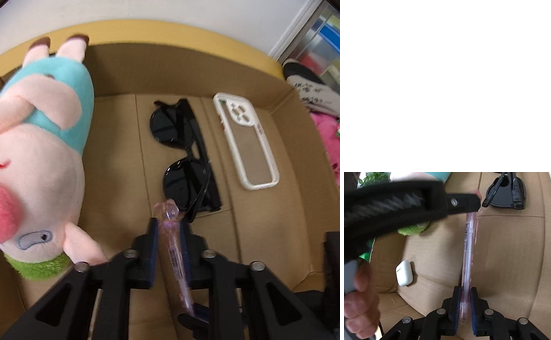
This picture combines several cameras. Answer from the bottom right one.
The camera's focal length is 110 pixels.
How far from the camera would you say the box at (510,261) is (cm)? It's 10.3 cm away.
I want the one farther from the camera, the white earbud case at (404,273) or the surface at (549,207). The white earbud case at (404,273) lies farther out.
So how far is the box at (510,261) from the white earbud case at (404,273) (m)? Around 0.165 m, point to point.
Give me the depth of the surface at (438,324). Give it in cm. 6.6 cm, roughly.
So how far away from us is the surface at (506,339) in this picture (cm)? It's about 4.2 cm away.
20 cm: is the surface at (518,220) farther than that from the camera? No.
